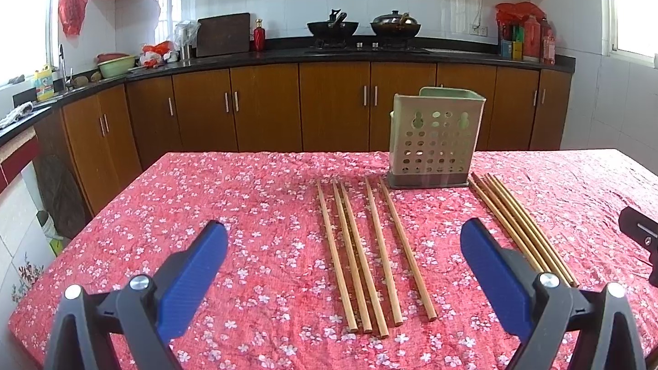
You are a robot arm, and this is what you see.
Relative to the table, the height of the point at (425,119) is 11.1 centimetres.
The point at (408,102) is 13.5 centimetres above the table.
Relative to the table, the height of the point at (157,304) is 15.2 centimetres.
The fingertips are 13.6 centimetres off the table.
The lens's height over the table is 21.7 centimetres.
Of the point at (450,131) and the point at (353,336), the point at (450,131) is higher.
